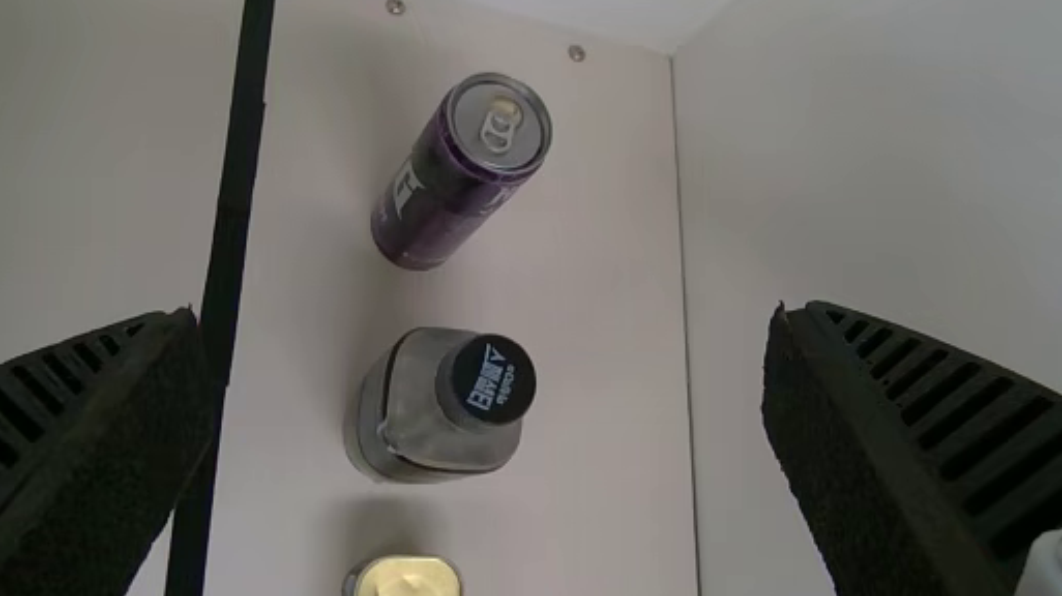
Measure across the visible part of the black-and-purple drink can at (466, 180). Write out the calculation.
Physical size: about 5.3 cm
Edges: (421, 135), (496, 210)
Size in the image = sqrt((496 - 421)^2 + (210 - 135)^2) = 106 px
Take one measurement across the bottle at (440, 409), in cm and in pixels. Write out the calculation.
Physical size: about 6.9 cm
Edges: (433, 480), (448, 330)
Size in the image = sqrt((448 - 433)^2 + (480 - 330)^2) = 151 px
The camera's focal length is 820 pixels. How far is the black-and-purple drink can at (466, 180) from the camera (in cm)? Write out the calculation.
Depth = focal length * physical size / size in the image = 820 * 5.3 / 106 = 41.0 cm
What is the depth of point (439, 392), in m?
0.338
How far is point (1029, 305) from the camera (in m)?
0.352
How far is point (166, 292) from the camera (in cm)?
44.9
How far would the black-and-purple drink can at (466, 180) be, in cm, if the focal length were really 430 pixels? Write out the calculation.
Depth = focal length * physical size / size in the image = 430 * 5.3 / 106 = 21.5 cm
